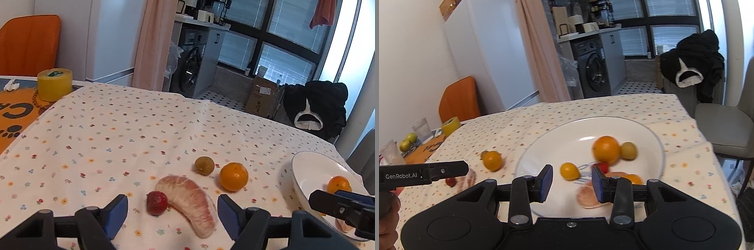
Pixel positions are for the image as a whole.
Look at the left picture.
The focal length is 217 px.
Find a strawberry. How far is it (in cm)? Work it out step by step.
Location: (157, 203)
Edges: (157, 190), (157, 216)
Size in pixels = 216 − 190 = 26 px
Actual size ≈ 2.8 cm
Depth = focal length × actual size ÷ size in pixels = 217 × 2.8 ÷ 26 = 23.4 cm
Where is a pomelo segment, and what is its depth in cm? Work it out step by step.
Location: (190, 205)
Edges: (179, 213), (203, 190)
Size in pixels = √((203 − 179)² + (213 − 190)²) = 33 px
Actual size ≈ 3.7 cm
Depth = focal length × actual size ÷ size in pixels = 217 × 3.7 ÷ 33 = 24.3 cm
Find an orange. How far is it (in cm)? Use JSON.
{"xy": [234, 177], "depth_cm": 27.3}
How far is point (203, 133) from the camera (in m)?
0.402
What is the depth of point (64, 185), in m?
0.217
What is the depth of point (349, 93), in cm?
112.9
